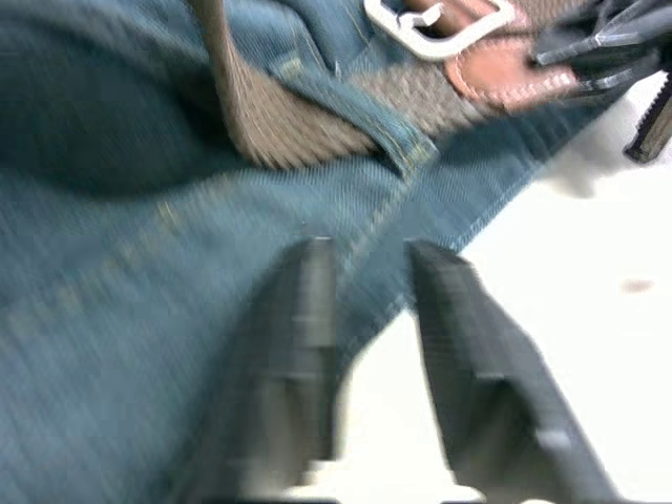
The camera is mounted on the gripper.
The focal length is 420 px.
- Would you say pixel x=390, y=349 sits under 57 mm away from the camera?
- no
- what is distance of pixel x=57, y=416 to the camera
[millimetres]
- about 78 mm
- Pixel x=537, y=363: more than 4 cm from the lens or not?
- yes
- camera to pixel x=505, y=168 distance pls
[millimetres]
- about 163 mm
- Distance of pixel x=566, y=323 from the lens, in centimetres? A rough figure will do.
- about 15 cm
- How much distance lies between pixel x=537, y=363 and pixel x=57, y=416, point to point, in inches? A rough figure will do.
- about 3 in
